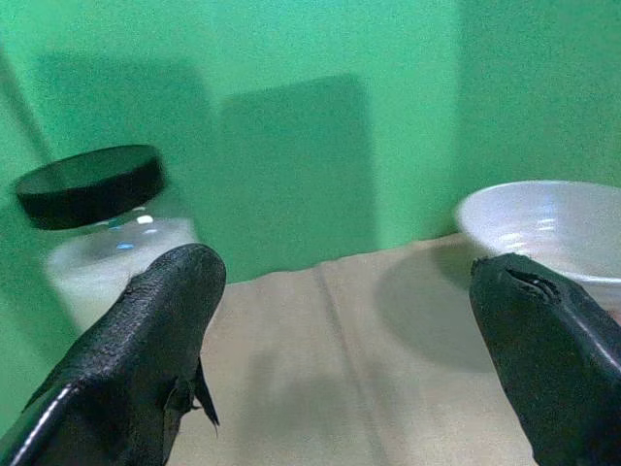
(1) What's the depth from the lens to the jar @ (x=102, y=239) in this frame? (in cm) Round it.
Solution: 23 cm.
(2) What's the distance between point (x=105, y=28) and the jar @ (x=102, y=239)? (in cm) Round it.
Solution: 15 cm.
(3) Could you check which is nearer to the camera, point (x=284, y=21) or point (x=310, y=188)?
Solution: Point (x=284, y=21).
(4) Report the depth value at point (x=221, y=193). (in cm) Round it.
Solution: 34 cm.
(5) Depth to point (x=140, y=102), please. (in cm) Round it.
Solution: 30 cm.
